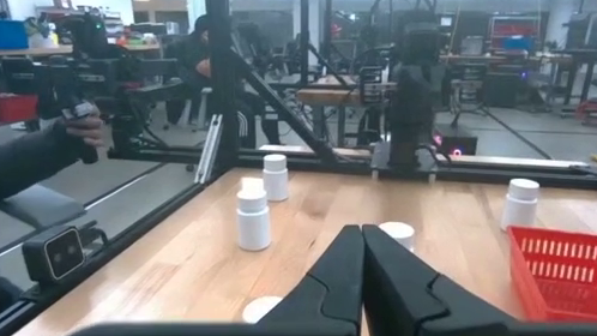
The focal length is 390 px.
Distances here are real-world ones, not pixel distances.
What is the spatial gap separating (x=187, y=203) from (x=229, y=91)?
9.99 inches

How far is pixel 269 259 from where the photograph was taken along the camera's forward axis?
465 mm

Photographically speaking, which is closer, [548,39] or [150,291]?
[150,291]

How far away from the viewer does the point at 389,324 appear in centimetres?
7.4

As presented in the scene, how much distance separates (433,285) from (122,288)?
421 millimetres

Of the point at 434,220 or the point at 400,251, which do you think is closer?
the point at 400,251

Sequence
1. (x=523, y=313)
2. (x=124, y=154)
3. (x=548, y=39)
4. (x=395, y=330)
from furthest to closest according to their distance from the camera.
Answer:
(x=548, y=39)
(x=124, y=154)
(x=523, y=313)
(x=395, y=330)

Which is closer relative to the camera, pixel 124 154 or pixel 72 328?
pixel 72 328

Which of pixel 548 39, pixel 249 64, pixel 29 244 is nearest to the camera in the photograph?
pixel 29 244

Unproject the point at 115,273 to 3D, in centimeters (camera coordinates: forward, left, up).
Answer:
(44.6, 20.6, -11.9)

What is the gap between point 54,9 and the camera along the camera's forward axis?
3868 mm

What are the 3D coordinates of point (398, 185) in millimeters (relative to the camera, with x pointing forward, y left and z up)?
(711, -188, -33)

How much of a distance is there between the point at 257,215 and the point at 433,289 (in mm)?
419

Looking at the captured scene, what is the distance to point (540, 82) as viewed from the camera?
160.15 inches

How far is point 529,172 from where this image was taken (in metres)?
0.721

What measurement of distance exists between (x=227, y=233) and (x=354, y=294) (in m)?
0.487

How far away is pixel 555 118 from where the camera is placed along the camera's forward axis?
4.140 meters

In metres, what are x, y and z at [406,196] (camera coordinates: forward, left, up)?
(0.657, -0.188, -0.049)

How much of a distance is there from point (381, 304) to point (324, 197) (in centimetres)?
58.6

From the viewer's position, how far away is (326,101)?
2.131m

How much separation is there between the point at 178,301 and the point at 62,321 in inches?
4.02

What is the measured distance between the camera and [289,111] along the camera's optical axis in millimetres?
771

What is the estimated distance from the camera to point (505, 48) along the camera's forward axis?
3.998m
